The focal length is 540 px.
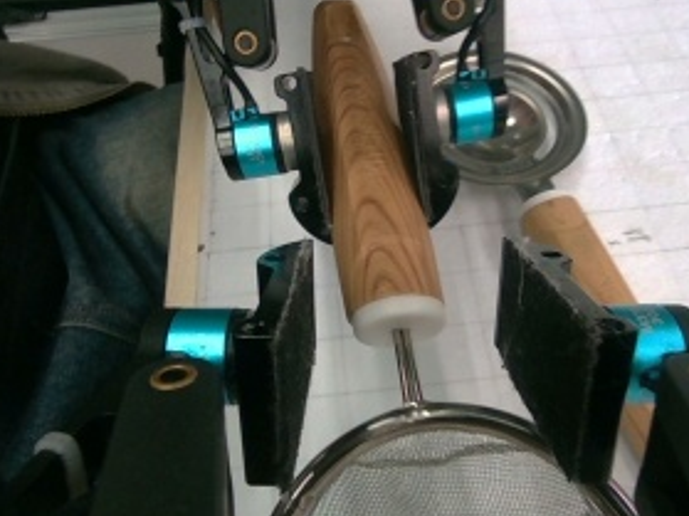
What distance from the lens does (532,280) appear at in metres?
0.083

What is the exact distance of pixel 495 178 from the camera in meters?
0.198

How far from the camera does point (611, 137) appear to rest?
0.221 metres

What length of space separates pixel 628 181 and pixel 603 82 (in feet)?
0.184

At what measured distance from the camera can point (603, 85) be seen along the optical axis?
23.7 centimetres

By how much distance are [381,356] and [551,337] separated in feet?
0.348

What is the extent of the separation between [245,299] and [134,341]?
131 mm

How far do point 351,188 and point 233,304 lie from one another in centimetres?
8.6

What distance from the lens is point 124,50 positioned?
1.258 metres

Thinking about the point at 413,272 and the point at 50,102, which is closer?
the point at 413,272

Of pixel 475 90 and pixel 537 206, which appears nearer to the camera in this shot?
pixel 475 90

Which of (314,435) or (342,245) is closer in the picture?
(342,245)

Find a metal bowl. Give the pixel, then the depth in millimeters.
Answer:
[527, 109], 219 millimeters

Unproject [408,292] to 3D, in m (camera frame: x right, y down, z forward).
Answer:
(0.013, 0.007, 0.109)

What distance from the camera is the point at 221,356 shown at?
0.079 m

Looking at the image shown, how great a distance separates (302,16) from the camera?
27.5 cm

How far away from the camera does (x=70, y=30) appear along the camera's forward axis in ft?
4.296

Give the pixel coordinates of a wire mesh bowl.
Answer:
[448,499]

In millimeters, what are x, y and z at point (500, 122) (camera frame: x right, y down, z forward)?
(37, -33, 128)
